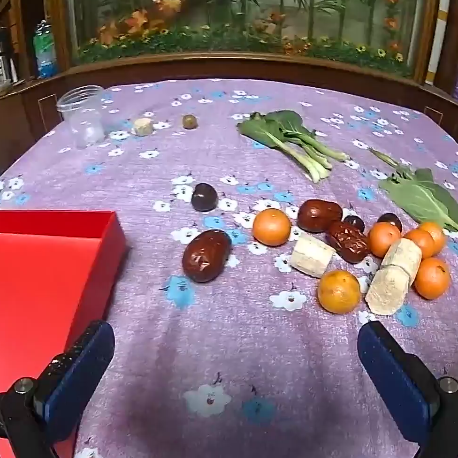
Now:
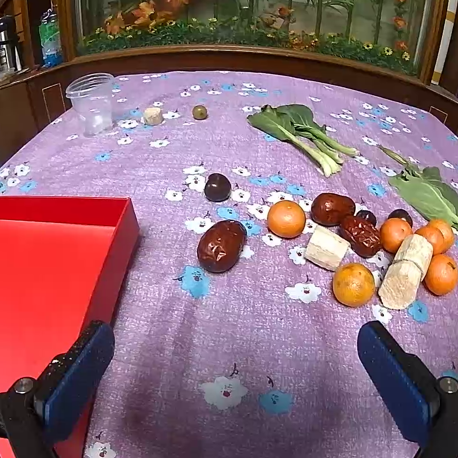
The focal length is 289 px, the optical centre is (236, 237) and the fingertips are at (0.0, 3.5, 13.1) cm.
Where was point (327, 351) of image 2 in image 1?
[311, 359]
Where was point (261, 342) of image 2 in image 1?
[245, 351]
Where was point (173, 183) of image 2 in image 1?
[161, 193]
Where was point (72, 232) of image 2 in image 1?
[61, 244]
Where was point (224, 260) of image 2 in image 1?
[208, 269]
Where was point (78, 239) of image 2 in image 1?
[66, 251]
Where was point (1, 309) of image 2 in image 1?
out of view
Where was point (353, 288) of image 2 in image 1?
[337, 295]
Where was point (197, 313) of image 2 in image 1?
[182, 322]
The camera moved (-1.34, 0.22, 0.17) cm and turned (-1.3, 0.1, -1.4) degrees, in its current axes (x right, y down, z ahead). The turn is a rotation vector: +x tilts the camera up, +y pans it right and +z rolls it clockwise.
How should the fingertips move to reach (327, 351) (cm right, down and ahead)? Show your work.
In image 1: (311, 359)
Lens distortion: too large to triangulate
Depth by eye: about 18.0 cm
Right of the camera: about 6.2 cm
Down from the camera: about 7.8 cm
Offset = (right, down, depth) - fingertips = (6.2, 7.8, 18.0) - (0.0, 3.5, 13.1) = (6.2, 4.3, 4.9) cm
Between the fingers? no
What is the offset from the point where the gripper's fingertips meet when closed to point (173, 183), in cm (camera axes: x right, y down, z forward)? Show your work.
In image 1: (161, 193)
Lens distortion: small
With the camera's turn undone = (161, 193) rotated by (1.3, -0.1, 1.4) degrees = (161, 184)
Disparity in x = 161 - 173 = -12 px
Pixels from centre = 161 - 236 = -75 px
Depth = (focal length * move right - pixels from centre * move ahead) / disparity = (289 * (-1.34) - (-75) * 0.17) / (-12) = (-387.26 - (-12.75)) / (-12) = -374.51 / (-12) = 31.2 cm
Right of the camera: about -7.1 cm
Down from the camera: about -6.1 cm
Offset = (right, down, depth) - fingertips = (-7.1, -6.1, 31.2) - (0.0, 3.5, 13.1) = (-7.1, -9.6, 18.1) cm
Between the fingers? no
